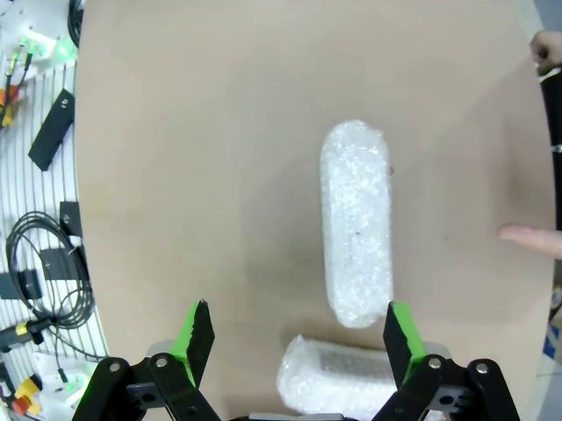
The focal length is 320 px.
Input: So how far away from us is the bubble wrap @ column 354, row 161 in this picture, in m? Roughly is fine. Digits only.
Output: 0.24
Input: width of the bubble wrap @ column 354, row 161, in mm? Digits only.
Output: 54
